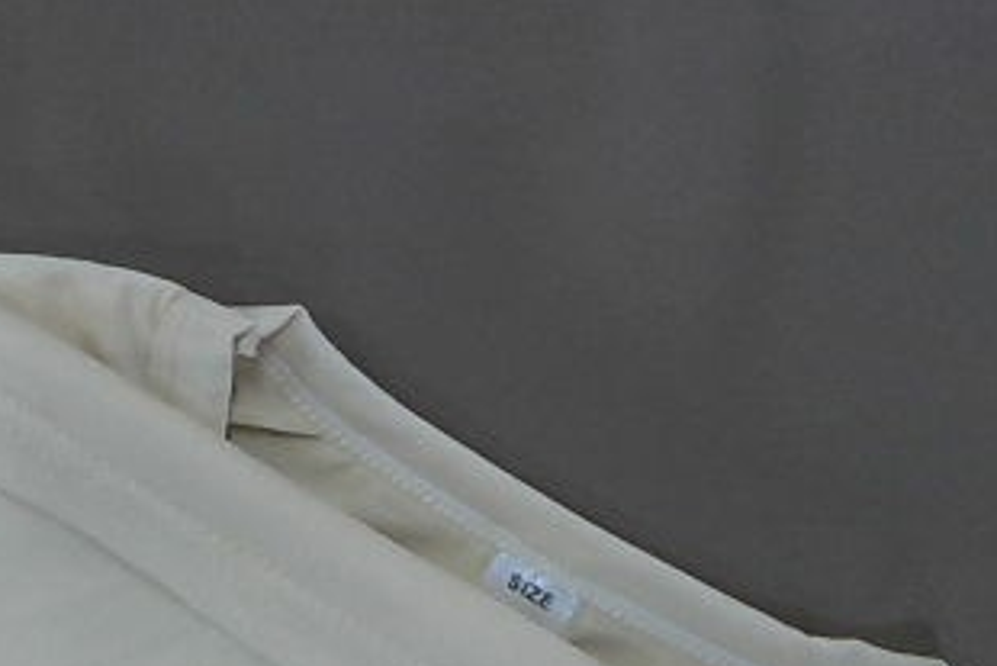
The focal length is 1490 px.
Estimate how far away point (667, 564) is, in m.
0.316
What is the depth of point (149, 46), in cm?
31.0
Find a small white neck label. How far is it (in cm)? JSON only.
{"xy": [516, 580], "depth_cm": 31.9}
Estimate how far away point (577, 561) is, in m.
0.316
